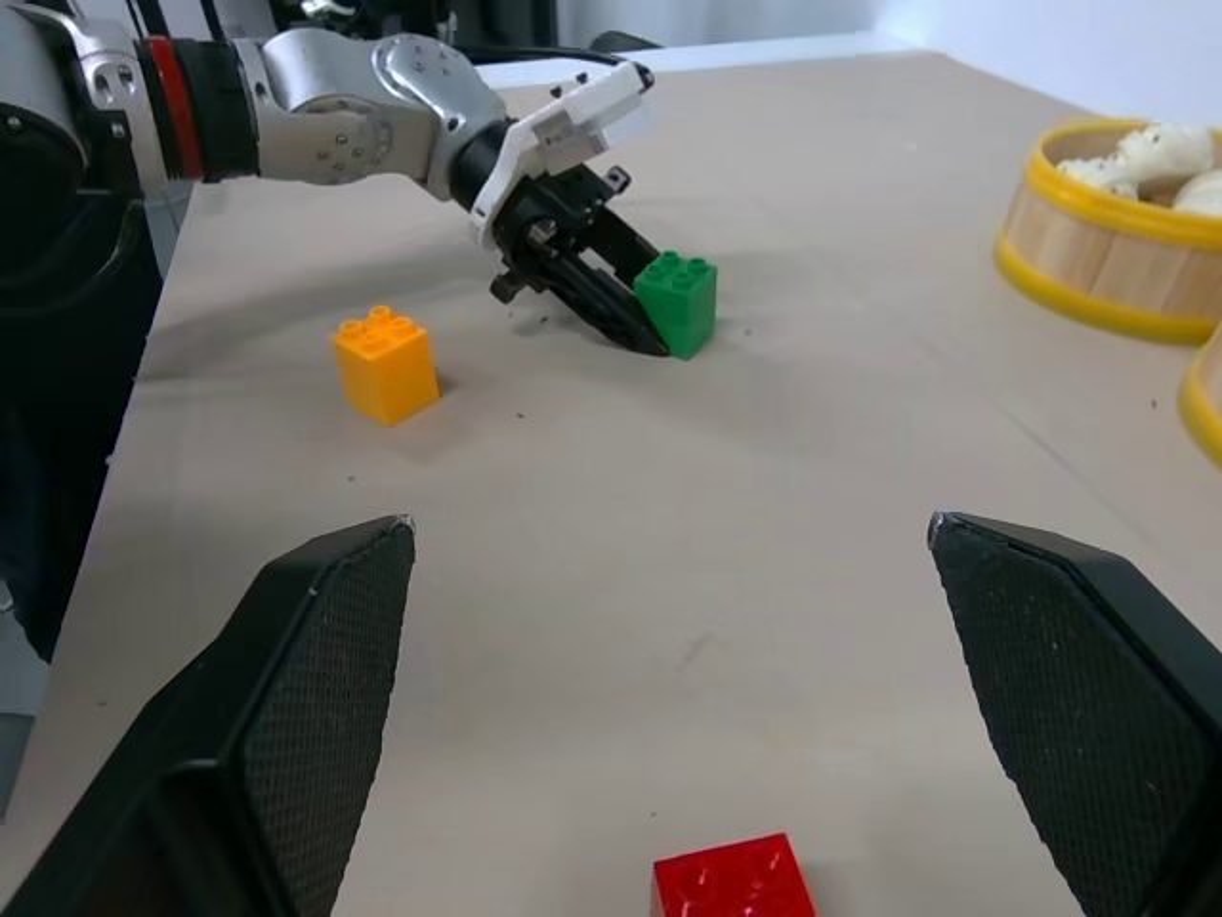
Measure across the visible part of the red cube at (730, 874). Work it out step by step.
True size ≈ 3.1 cm
Endpoints: (653, 874), (800, 874)
Size in the image = 800 - 653 = 147 px
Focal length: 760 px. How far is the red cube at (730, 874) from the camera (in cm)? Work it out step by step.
Distance from the camera = focal length × true size / size in the image = 760 × 3.1 / 147 = 16.0 cm
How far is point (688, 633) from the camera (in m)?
0.242
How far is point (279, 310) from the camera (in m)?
0.394
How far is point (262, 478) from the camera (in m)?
0.302
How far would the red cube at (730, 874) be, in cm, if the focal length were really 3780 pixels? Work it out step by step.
Distance from the camera = focal length × true size / size in the image = 3780 × 3.1 / 147 = 79.7 cm
